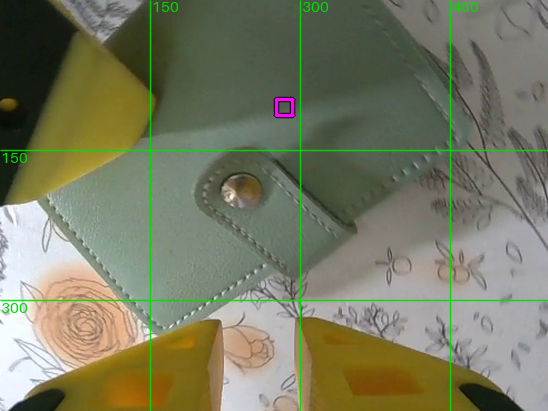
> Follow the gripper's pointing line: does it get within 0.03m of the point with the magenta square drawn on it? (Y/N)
N
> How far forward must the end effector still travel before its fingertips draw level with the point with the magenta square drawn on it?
Approximately 0.032m
